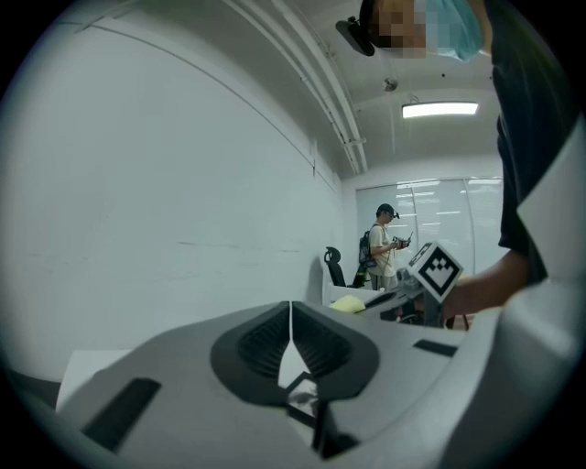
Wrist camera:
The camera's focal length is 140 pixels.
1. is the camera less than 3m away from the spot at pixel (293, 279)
yes
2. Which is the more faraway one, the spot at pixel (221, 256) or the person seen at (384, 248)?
person seen at (384, 248)
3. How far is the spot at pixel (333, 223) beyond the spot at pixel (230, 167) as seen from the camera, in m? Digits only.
1.48
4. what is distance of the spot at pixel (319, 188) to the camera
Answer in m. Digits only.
1.81
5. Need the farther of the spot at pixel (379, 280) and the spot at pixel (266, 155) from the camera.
spot at pixel (379, 280)
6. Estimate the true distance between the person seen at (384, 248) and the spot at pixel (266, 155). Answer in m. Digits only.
1.59
